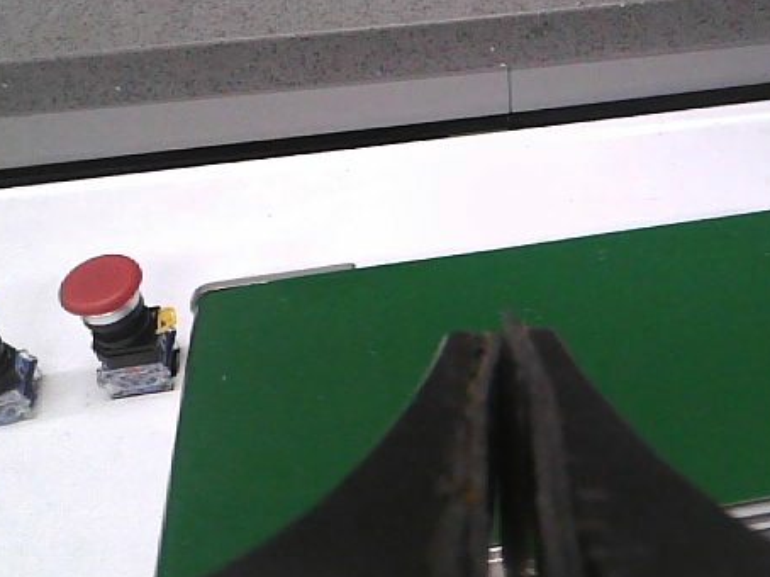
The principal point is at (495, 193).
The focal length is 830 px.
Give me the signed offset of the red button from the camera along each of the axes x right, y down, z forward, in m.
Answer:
(-0.185, 0.051, 0.399)
